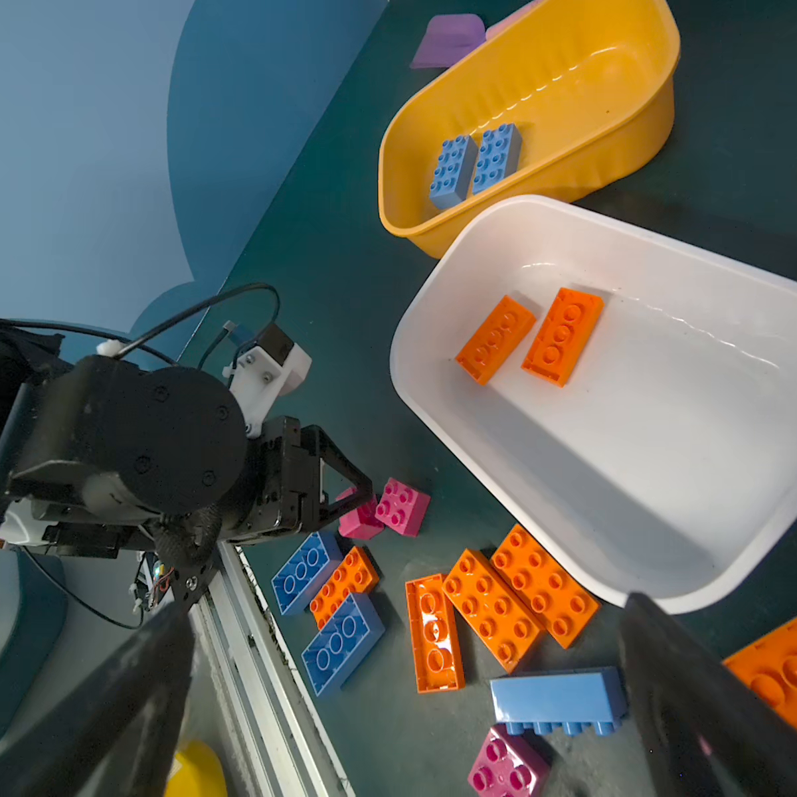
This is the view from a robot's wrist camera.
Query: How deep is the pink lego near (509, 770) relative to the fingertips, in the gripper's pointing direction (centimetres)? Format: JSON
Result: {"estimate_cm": 6.3}
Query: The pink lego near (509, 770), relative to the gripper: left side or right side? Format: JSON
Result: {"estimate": "right"}
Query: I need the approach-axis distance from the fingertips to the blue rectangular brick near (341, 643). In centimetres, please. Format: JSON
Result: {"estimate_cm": 14.9}
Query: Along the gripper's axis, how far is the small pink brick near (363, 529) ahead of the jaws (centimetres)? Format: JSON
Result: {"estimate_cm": 20.5}
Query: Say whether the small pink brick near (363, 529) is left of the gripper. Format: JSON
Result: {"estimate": true}
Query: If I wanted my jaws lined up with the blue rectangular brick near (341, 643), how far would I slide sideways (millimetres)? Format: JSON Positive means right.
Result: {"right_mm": -38}
